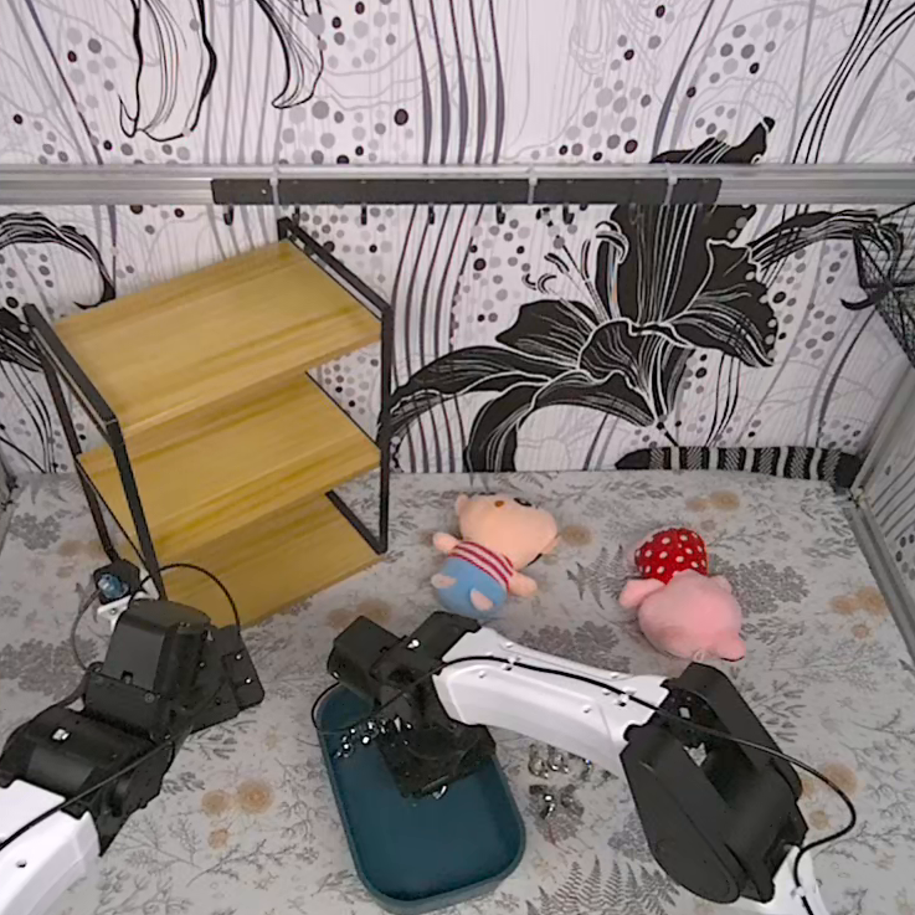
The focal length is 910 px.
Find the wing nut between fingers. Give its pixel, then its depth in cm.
(555, 800), 92.8 cm
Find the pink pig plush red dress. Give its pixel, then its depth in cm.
(697, 613), 100.3 cm
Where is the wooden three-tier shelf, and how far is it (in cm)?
(231, 422), 106.5 cm
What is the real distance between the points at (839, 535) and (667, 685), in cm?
71.9
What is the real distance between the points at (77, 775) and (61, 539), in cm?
70.8
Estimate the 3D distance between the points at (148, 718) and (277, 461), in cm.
49.2
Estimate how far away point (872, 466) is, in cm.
122.9
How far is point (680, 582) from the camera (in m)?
1.042
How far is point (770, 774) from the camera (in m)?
0.586
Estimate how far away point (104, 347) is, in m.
0.878
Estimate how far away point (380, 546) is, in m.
1.134
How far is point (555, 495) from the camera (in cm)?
122.2
